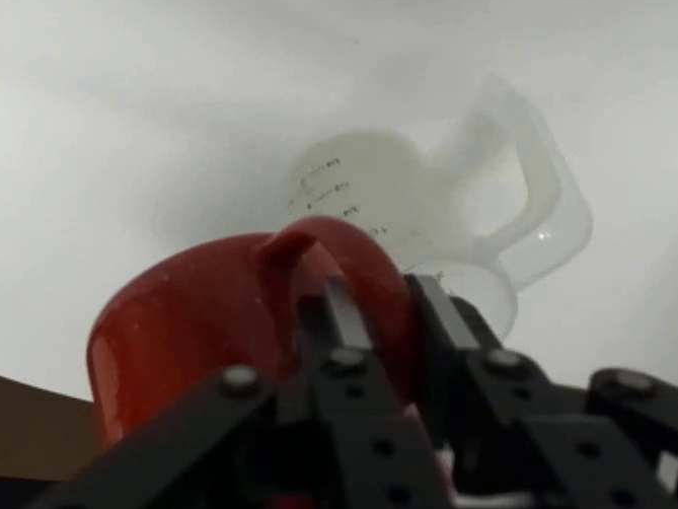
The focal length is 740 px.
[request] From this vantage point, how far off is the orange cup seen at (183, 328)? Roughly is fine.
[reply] approx. 0.17 m
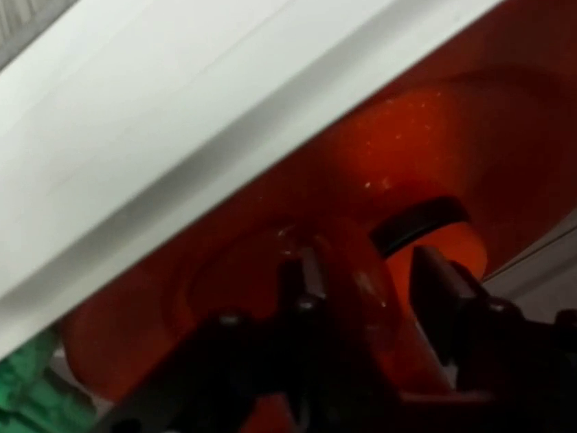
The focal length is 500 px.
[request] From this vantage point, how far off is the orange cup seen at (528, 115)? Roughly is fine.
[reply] approx. 0.19 m
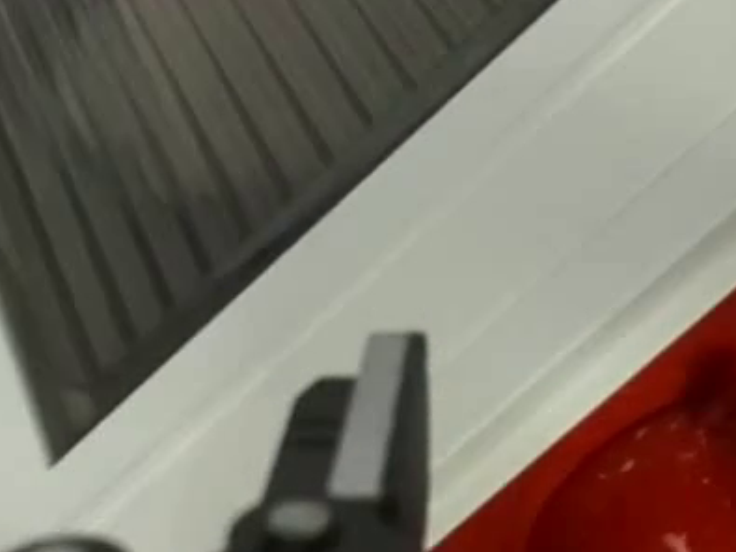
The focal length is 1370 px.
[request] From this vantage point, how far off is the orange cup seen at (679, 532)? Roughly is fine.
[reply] approx. 0.30 m
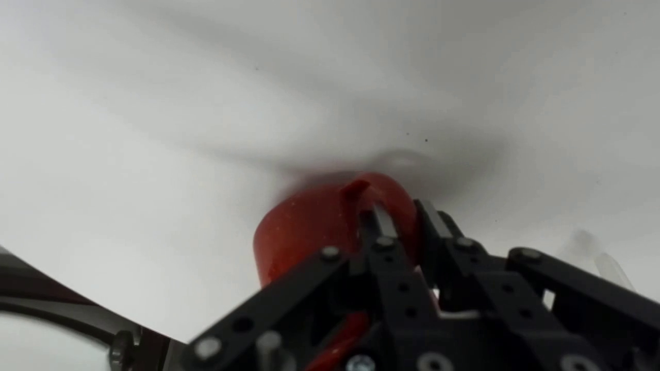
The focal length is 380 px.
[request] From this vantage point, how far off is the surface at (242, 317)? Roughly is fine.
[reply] approx. 0.09 m
